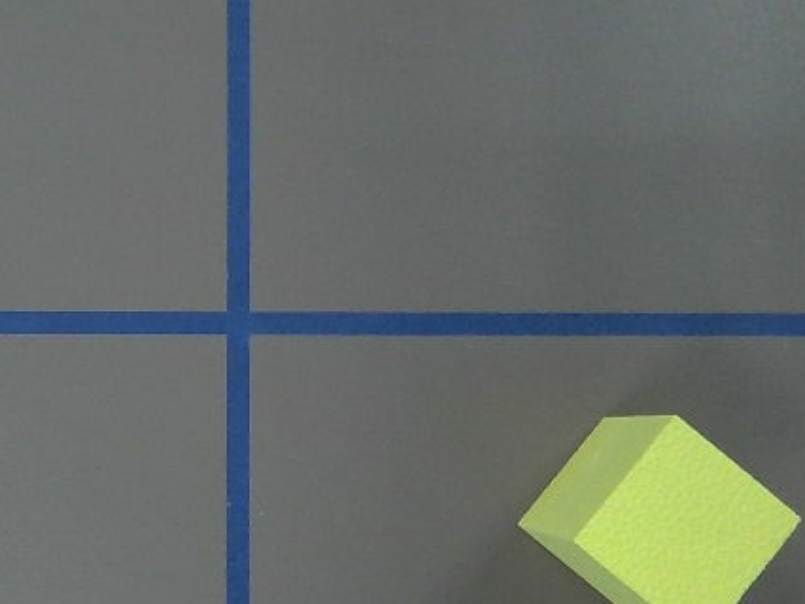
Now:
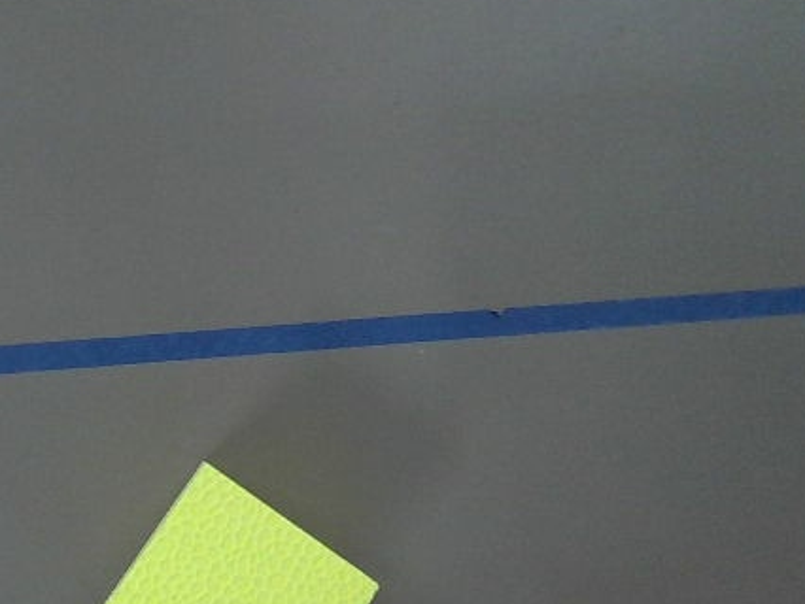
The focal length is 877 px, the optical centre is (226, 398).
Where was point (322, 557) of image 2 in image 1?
[758, 492]
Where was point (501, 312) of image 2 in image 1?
out of view
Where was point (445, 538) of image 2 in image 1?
[792, 493]
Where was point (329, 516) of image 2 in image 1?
hidden
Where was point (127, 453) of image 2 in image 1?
[543, 406]
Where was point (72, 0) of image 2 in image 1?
[525, 38]
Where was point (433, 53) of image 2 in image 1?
out of view
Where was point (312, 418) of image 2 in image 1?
[693, 389]
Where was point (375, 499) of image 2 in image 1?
[738, 457]
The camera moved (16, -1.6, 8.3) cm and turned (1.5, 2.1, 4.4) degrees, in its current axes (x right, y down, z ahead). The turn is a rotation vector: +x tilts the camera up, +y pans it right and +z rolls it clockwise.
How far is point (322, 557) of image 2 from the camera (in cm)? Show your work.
In image 1: (758, 492)
Lens distortion: small
With the camera's turn undone = (758, 492) rotated by (-1.5, -2.1, -4.4) degrees = (723, 474)
Shift in x = 723 - 322 = 401 px
Pixels from centre = 723 - 226 = 497 px
Depth = (focal length * move right - pixels from centre * move ahead) / shift = (877 * 16 - 497 * 8.3) / 401 = (14032 - 4125.1) / 401 = 9906.9 / 401 = 24.7 cm
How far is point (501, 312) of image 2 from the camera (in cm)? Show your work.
In image 1: out of view, so can't triangulate
Depth by eye ~ 31.4 cm
